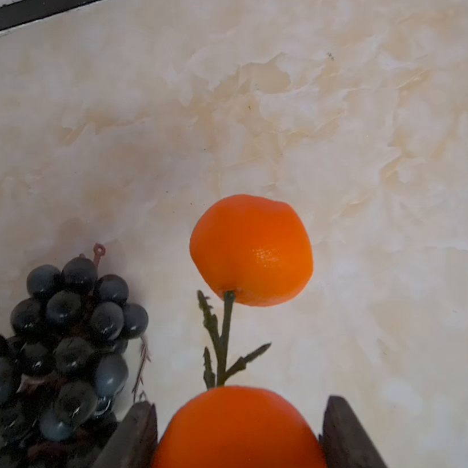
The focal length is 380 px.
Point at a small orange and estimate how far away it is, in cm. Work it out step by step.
Pixel: (247, 242)
Edges: (190, 250), (311, 250)
Apparent size = 311 − 190 = 121 px
Real size ≈ 4.0 cm
Distance from the camera = focal length × real size ÷ apparent size = 380 × 4.0 ÷ 121 = 12.6 cm
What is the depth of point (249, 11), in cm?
28.4
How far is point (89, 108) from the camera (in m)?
0.262
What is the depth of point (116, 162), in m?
0.252
